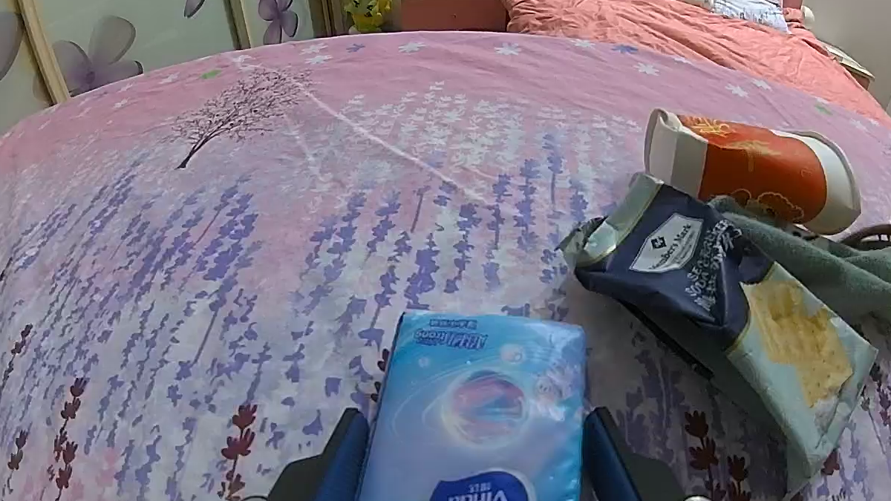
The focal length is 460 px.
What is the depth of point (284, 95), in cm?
26.2
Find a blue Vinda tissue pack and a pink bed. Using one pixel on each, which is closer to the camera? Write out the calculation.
Blue Vinda tissue pack: pixel (474, 445), depth ≈ 9.8 cm
Pink bed: pixel (669, 23), depth ≈ 124.5 cm
Compare the depths: 9.8 < 124.5
Closer to the camera: blue Vinda tissue pack
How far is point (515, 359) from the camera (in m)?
0.11
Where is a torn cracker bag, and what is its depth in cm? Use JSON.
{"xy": [728, 304], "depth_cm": 10.8}
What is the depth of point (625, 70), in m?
0.29
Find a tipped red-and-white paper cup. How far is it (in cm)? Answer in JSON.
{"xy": [750, 168], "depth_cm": 14.5}
